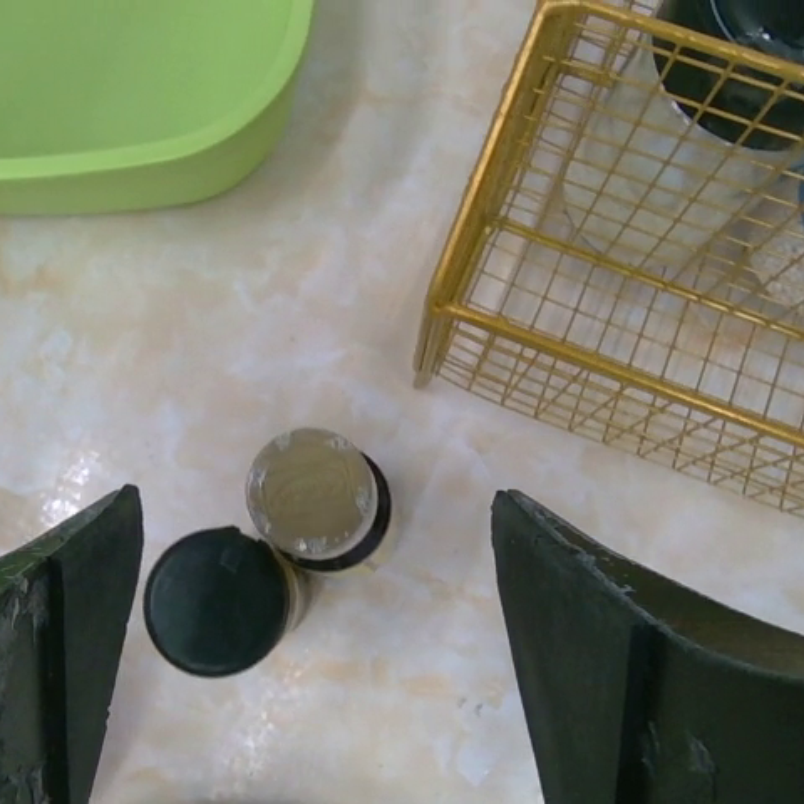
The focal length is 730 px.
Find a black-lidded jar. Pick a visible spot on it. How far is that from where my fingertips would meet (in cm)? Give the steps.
Where the fingertips would meet: pixel (316, 507), depth ≈ 14.9 cm
Black-lidded jar: pixel (223, 595), depth ≈ 20.1 cm
Forward = object depth − fingertip depth = 20.1 − 14.9 = 5.2 cm
Right of the fingertips ≈ -2.7 cm
Down from the fingertips ≈ 3.2 cm
Total distance = √(forward² + right² + down²) = √(5.2² + (-2.7)² + 3.2²) = 6.7 cm
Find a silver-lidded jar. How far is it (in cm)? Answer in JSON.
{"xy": [317, 486], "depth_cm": 15.8}
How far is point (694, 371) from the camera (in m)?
0.308
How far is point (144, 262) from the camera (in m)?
0.337
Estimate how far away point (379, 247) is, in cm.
33.1
